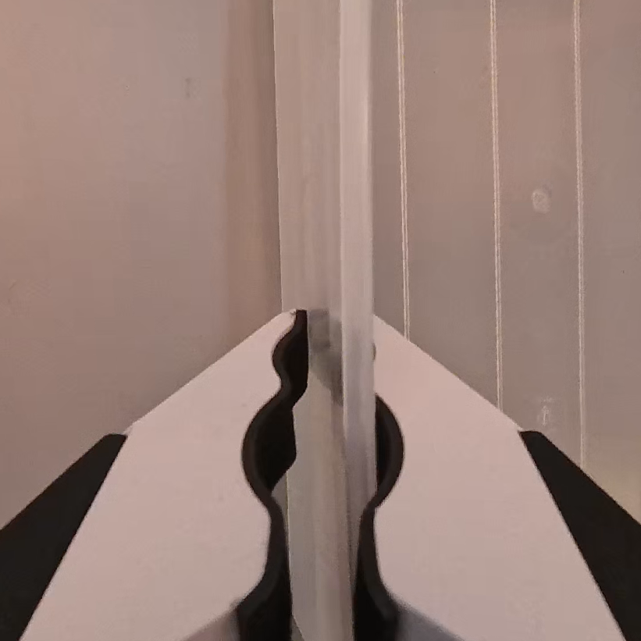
The difference in camera distance, the spot at pixel x=129, y=92 minus the spot at pixel x=213, y=411, is 10.5cm.
The difference in camera distance, the spot at pixel x=582, y=179 minus the spot at pixel x=99, y=547, is 16.3cm.
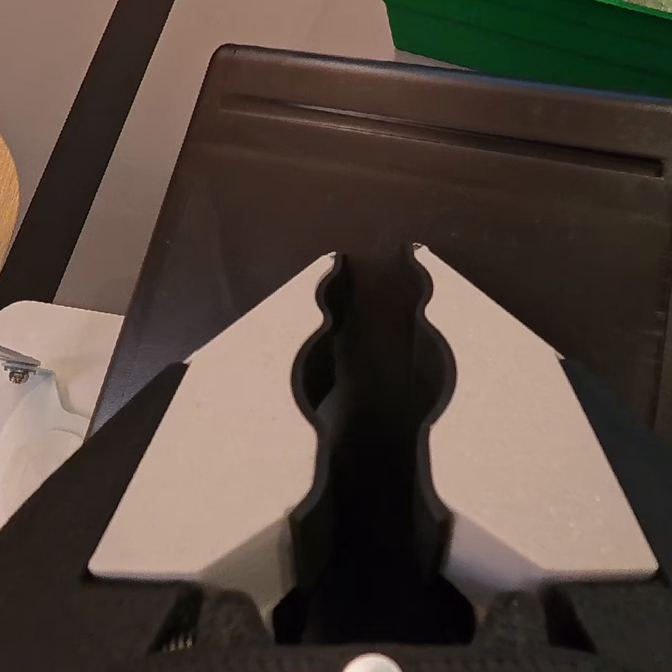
The difference in camera distance, the spot at pixel x=620, y=73 minus the spot at pixel x=172, y=489, is 25.7cm.
The difference in camera distance, the spot at pixel x=328, y=244 minus the spot at pixel x=203, y=468, is 7.9cm.
